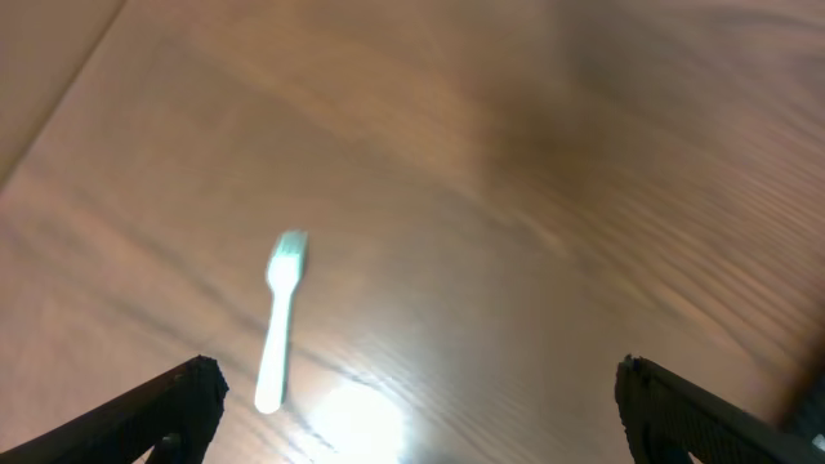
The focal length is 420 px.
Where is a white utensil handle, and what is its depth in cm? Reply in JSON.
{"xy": [273, 360], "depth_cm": 36.7}
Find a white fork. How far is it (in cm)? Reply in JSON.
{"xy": [285, 266], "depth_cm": 37.0}
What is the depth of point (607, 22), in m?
0.378
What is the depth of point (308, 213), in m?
0.382
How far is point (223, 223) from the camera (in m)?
0.388
